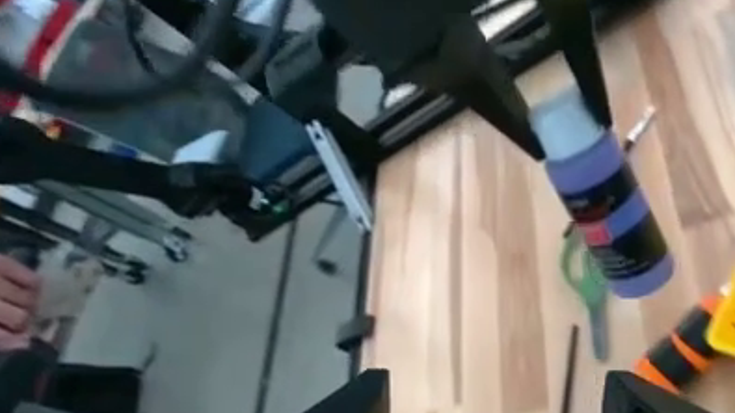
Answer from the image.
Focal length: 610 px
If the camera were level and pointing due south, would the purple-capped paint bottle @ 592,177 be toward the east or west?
West
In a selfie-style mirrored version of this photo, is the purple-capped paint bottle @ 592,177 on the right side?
No
